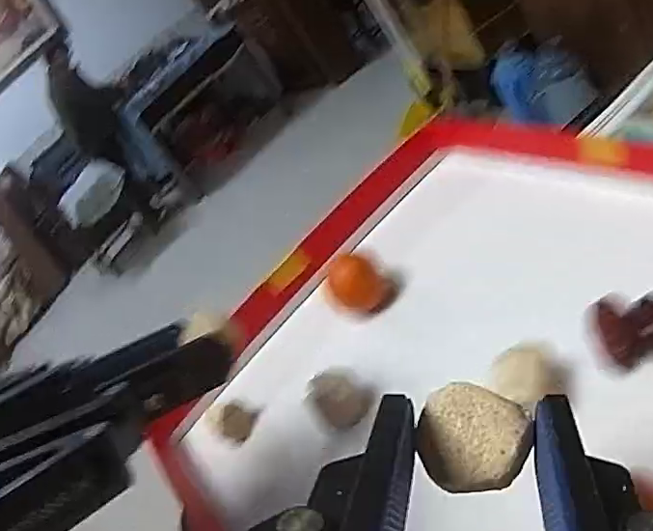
Measured from the camera, the farther of the surface at x=194, y=47 and the similar beige chunk at x=474, y=438 is the surface at x=194, y=47.
The surface at x=193, y=274 and the similar beige chunk at x=474, y=438 sit about 273cm from each other.
Ranking the surface at x=193, y=274 and the surface at x=524, y=267 by depth, the farther comes out as the surface at x=193, y=274.
The vector from the surface at x=96, y=324 to the surface at x=40, y=289 has a length of 124cm.
From the viewpoint of this photo, the surface at x=96, y=324 is 309cm away.
The distance from the camera to the surface at x=419, y=76 is 236cm.
Taking depth into account, the surface at x=520, y=110 and the surface at x=194, y=47 are 265cm apart.
Between the surface at x=520, y=110 and the surface at x=40, y=289, the lens is nearest to the surface at x=520, y=110.
